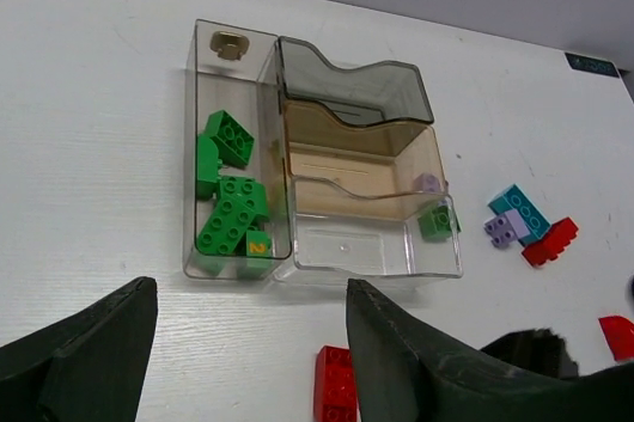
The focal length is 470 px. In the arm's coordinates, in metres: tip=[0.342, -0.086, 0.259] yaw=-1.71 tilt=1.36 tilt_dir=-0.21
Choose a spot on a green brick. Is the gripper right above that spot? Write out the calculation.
Green brick: pixel (223, 129)
Going straight down, the gripper lands at: (153, 393)
Offset right in the picture ≈ 0.033 m
Offset up in the picture ≈ 0.229 m
Picture right, in the arm's axes = (cos(yaw), sin(yaw)) = (cos(-1.71), sin(-1.71)) = (-0.139, -0.990)
Picture up, in the arm's axes = (-sin(yaw), cos(yaw)) = (0.990, -0.139)
Move = offset right × picture right + offset up × picture up = 0.033 × (-0.139, -0.990) + 0.229 × (0.990, -0.139) = (0.222, -0.065) m
Target = tip + move = (0.342, -0.086) + (0.222, -0.065) = (0.564, -0.151) m
Distance to move = √(0.222² + (-0.065)²) = 0.231 m
Lined up (within 0.02 m)? 0.231 ≥ 0.02, so no
